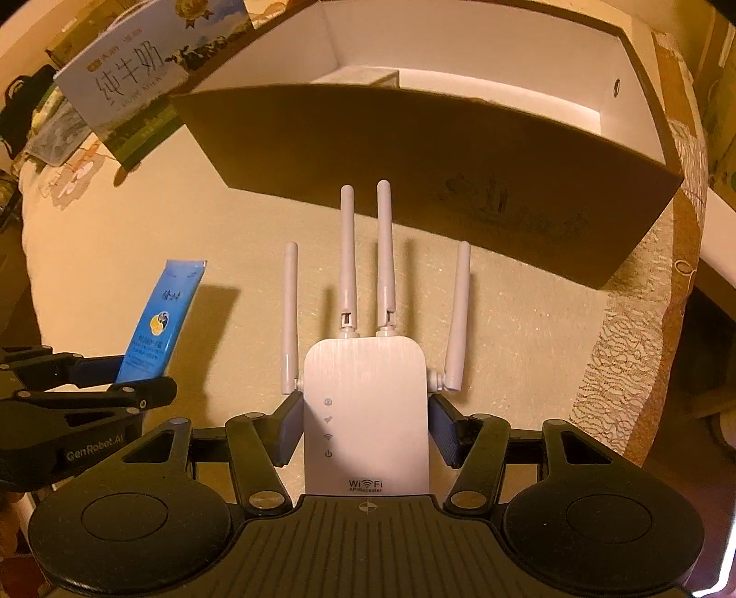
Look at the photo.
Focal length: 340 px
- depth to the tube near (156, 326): 202 millimetres.
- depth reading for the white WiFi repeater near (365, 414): 132 millimetres.
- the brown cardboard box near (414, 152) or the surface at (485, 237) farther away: The surface at (485, 237).
